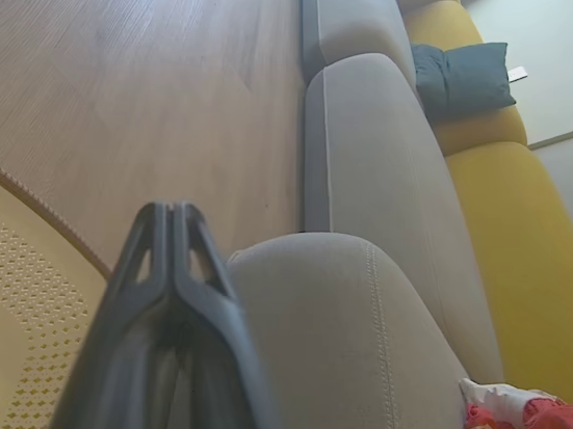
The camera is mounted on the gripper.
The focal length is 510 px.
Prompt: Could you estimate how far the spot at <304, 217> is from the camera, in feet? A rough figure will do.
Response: The depth is 5 ft.

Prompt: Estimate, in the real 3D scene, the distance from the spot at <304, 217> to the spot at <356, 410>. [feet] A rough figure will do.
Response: Estimated: 3 ft.

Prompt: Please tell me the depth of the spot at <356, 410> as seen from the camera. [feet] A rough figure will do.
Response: Maybe 2 ft.

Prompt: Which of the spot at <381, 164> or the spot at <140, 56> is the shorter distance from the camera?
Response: I'd say the spot at <140, 56>.

